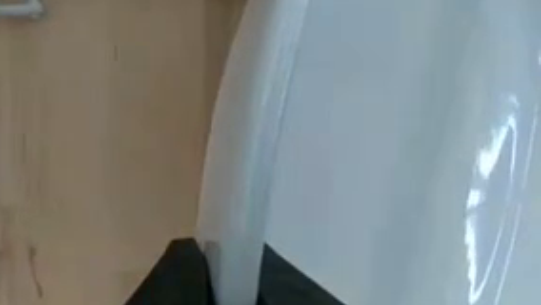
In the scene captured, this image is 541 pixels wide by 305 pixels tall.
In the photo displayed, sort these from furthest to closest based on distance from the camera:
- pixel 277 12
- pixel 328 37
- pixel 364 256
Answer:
pixel 364 256, pixel 328 37, pixel 277 12

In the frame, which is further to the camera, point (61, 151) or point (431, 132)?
point (61, 151)

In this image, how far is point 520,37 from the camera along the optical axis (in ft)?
0.627

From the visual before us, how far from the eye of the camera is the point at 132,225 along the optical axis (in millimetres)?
283

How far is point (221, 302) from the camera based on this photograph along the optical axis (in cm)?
8.4

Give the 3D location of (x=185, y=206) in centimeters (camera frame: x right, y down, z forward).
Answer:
(-4.0, 2.5, 28.8)

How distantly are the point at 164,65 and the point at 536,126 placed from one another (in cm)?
15.5

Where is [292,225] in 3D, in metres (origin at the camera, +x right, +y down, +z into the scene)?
(0.004, 0.016, 0.135)

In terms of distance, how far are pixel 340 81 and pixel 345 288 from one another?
4.9 centimetres

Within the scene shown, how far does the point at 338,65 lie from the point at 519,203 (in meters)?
0.086

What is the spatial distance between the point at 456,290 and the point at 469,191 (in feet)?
0.091

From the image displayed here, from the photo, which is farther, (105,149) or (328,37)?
(105,149)

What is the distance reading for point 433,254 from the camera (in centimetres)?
17.8

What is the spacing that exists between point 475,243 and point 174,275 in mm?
124

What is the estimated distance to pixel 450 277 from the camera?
182 millimetres

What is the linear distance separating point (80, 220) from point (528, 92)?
186mm

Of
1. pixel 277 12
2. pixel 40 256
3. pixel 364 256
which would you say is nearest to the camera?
pixel 277 12

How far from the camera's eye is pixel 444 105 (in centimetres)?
17.5

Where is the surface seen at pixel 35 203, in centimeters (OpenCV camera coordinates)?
(-10.8, 2.3, 27.3)

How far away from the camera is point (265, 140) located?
0.084 m

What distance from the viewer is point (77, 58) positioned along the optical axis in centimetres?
27.5

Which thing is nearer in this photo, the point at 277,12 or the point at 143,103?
the point at 277,12

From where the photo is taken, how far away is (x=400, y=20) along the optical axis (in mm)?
155
